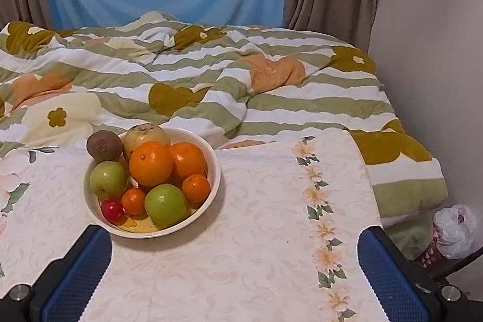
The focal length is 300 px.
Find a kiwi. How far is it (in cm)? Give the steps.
Location: (105, 144)
Edge pixels: (103, 129), (106, 161)
Apparent size = √((106 - 103)² + (161 - 129)²) = 32 px
True size ≈ 4.3 cm
Depth = focal length · true size / apparent size = 300 · 4.3 / 32 = 40.3 cm
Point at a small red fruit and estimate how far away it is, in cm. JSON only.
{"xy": [112, 211], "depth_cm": 35.6}
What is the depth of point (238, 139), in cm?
75.5
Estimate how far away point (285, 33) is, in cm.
126.0
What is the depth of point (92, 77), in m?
0.943
